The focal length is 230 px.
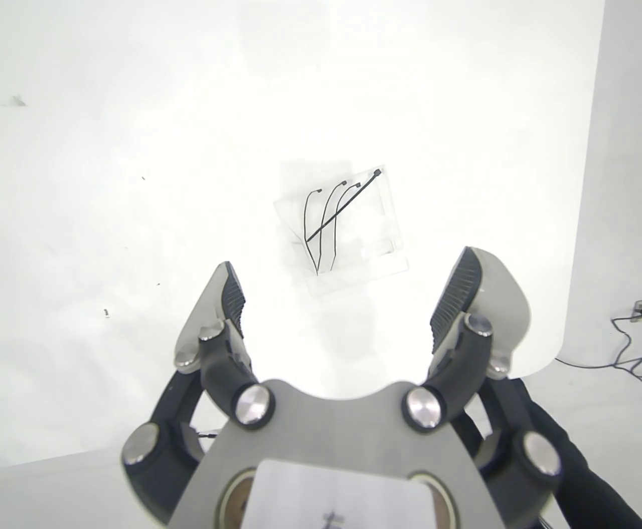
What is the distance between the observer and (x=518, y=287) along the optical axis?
3.33 inches

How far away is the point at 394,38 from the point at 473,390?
237 millimetres

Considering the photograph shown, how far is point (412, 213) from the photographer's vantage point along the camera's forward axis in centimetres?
22.6

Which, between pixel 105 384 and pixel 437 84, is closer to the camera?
pixel 437 84

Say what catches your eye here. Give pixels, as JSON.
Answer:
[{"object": "clear tray", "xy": [383, 253]}]

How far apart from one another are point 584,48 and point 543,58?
0.035 m

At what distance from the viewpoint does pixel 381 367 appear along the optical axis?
29.3cm

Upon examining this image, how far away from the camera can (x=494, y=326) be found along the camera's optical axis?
0.259ft

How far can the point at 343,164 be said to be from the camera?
209 mm

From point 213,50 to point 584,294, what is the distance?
1.513 m

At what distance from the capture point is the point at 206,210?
0.723 feet

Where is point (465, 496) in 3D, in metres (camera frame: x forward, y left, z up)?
(0.045, -0.025, -0.050)

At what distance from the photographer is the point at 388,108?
0.194m

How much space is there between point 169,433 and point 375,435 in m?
0.059

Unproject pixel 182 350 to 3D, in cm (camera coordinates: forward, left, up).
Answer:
(8.0, 5.7, -3.7)

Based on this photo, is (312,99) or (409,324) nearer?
(312,99)

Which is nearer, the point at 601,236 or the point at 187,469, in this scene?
the point at 187,469

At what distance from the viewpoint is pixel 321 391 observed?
0.306 m
